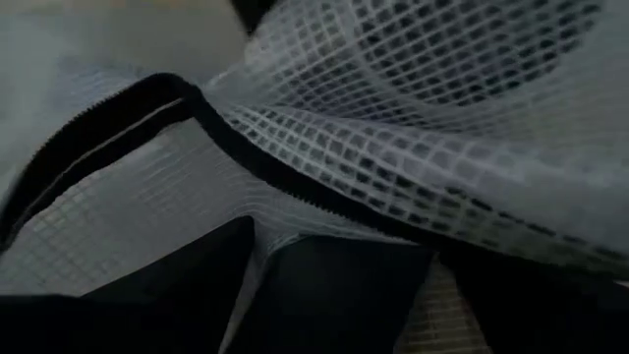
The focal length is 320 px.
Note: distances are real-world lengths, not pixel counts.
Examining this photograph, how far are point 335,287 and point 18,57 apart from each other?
0.212 metres

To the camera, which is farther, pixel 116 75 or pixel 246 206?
pixel 116 75

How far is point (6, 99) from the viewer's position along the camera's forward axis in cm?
16.5

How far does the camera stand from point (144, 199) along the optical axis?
0.122m

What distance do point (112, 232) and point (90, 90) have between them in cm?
7.5

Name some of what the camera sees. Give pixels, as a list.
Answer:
- black zipper strip (198, 118)

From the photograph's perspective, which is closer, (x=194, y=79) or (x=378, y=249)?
(x=378, y=249)

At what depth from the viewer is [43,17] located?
18.1 centimetres

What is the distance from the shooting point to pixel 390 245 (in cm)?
9.2

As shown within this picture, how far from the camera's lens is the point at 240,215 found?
0.373 ft

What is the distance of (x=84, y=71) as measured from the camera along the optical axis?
159mm

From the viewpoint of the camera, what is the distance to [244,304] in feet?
0.334

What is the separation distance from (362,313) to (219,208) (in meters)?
0.063

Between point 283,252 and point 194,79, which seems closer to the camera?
point 283,252

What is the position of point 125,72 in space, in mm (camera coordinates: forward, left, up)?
(154, 93, 51)

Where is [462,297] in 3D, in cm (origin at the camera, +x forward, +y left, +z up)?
(9.6, -4.4, -3.6)

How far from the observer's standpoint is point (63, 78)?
0.527 feet

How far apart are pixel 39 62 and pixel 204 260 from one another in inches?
6.84
